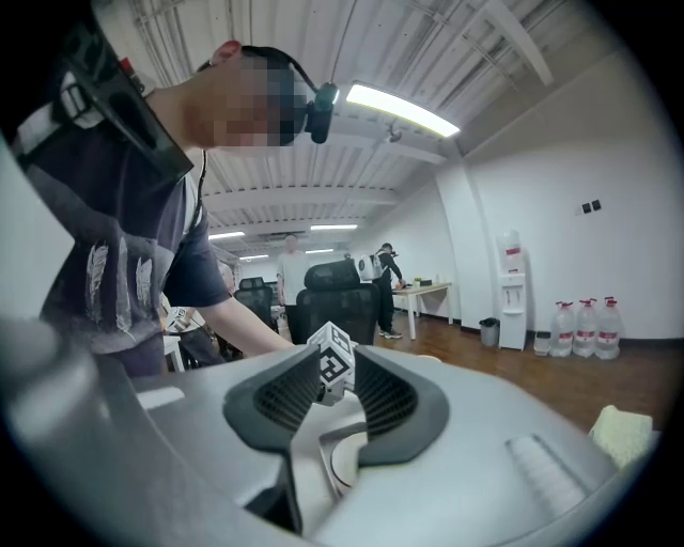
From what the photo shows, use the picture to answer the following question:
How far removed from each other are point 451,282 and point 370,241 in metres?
2.921

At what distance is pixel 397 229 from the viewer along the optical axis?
367.1 centimetres

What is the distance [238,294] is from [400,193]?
12.026 feet

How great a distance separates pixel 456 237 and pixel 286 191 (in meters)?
3.008

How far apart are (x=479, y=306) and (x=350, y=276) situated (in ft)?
6.807

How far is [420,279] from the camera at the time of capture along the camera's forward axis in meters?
2.769

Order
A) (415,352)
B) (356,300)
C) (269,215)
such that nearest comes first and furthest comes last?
(356,300)
(415,352)
(269,215)

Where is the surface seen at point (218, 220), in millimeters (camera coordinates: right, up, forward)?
(-2979, 1179, 3347)

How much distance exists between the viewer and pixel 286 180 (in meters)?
2.638

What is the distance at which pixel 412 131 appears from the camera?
5.807ft

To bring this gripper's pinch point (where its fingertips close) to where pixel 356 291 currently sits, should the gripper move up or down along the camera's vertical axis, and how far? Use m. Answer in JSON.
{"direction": "down", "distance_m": 0.065}

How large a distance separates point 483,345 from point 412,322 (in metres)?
1.037

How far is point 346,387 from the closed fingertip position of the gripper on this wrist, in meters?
0.215

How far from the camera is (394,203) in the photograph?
3.480 metres

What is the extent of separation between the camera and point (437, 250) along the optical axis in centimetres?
262.5

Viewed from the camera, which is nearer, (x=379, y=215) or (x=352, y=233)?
(x=379, y=215)

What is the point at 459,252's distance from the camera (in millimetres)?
2027

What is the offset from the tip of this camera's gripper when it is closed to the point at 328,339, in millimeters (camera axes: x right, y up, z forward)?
(-12, -65, 149)

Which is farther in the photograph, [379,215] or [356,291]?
[379,215]

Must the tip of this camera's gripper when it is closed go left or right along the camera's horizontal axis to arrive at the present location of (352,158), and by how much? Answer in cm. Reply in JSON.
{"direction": "right", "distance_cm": 20.2}

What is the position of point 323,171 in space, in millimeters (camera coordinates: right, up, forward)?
(-288, 1682, 2550)

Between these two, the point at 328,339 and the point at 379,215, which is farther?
the point at 379,215

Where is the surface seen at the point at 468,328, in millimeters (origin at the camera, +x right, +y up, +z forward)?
(1868, -872, 1909)

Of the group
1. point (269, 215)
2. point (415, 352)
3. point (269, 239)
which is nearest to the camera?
point (415, 352)

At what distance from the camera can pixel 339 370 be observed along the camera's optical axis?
0.795 ft

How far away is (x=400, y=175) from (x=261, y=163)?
2.571 metres

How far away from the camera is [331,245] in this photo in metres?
4.931
